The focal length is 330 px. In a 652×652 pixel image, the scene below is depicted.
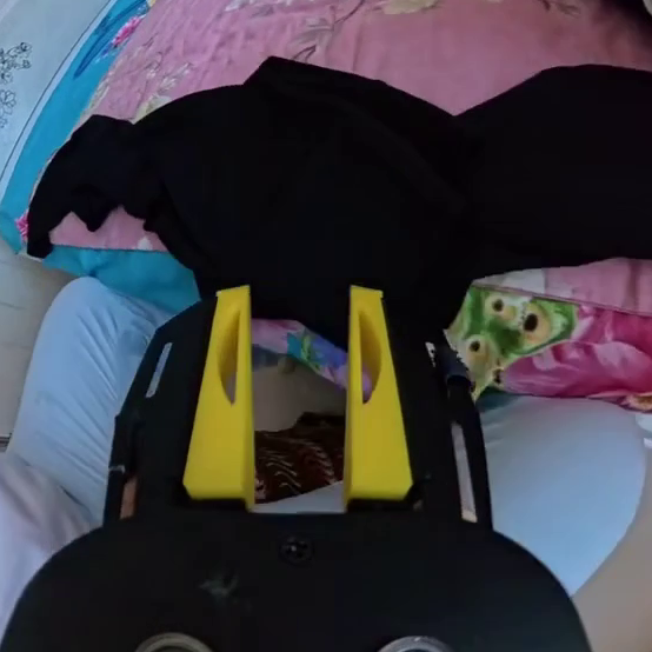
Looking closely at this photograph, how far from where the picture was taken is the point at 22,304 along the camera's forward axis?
3.782ft

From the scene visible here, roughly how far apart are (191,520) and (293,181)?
11.60 inches

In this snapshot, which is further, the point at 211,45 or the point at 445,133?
the point at 211,45

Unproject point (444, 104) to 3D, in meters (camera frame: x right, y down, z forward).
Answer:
(0.114, -0.202, 0.256)

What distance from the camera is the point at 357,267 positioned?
0.261 metres

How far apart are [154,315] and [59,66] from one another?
1450mm

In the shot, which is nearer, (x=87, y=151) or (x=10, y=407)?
(x=87, y=151)

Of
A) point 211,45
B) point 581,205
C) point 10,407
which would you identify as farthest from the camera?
point 10,407

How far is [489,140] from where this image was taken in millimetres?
218

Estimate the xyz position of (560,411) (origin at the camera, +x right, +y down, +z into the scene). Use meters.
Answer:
(0.211, 0.080, 0.255)

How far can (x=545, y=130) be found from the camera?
20.0 cm

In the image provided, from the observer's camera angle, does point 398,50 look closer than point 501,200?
No

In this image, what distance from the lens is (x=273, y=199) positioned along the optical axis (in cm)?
29.9

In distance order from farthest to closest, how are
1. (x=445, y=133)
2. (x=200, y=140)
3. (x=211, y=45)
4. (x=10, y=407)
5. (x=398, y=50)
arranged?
(x=10, y=407), (x=211, y=45), (x=200, y=140), (x=398, y=50), (x=445, y=133)

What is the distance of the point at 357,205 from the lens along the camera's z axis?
10.21 inches

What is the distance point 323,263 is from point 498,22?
329 mm

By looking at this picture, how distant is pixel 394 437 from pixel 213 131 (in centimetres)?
40.3

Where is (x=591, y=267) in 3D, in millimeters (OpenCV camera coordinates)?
(204, -39, 207)

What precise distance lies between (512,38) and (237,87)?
0.333 metres

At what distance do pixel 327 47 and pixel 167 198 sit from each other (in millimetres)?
284

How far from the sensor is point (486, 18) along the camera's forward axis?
238mm

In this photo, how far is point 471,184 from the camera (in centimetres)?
22.2

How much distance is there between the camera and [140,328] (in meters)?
0.504
